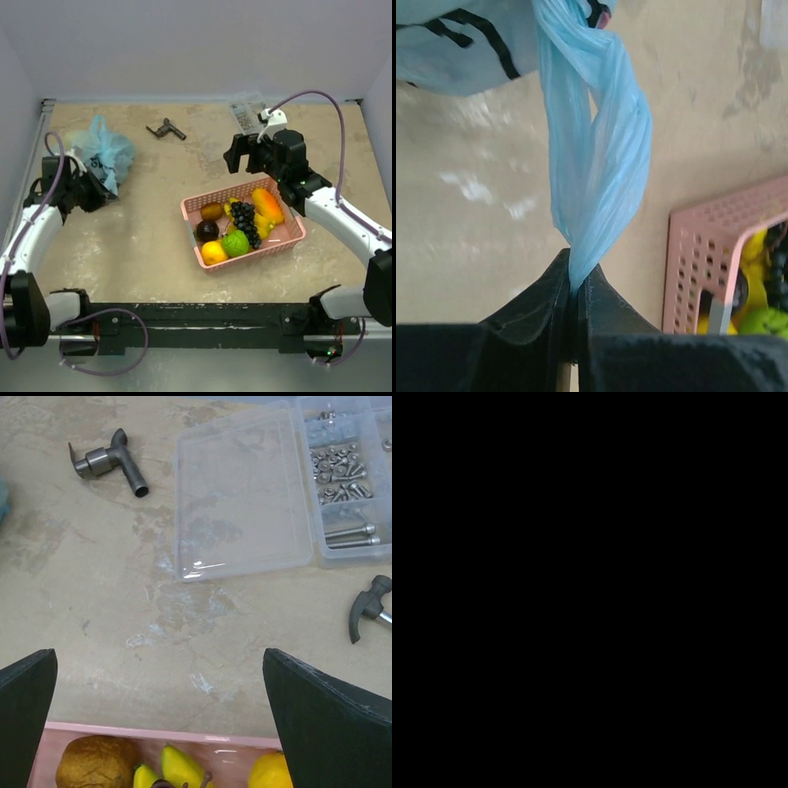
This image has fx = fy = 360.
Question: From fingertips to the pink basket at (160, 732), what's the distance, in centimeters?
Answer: 12.6 cm

